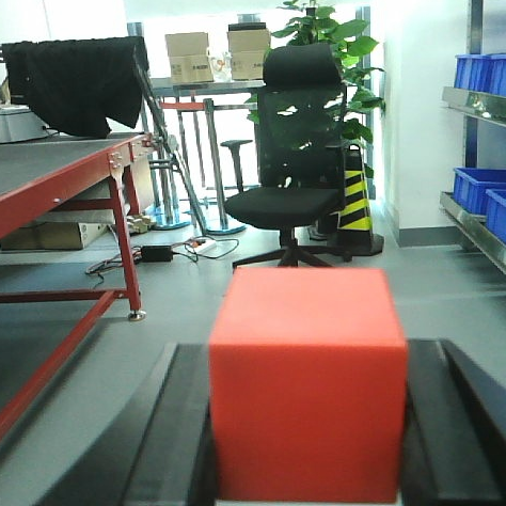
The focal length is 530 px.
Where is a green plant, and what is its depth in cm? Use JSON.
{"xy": [328, 26], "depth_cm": 317.6}
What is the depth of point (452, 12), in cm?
260.8
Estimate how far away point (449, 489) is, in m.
0.072
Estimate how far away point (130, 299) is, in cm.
233.6
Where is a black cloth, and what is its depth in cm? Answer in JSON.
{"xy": [67, 83], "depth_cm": 233.8}
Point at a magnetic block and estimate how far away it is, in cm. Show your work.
Location: (309, 411)
Edge pixels: (209, 384), (406, 384)
Apparent size = 406 - 209 = 197 px
Real size ~ 3.1 cm
Depth = focal length * real size / apparent size = 530 * 3.1 / 197 = 8.3 cm
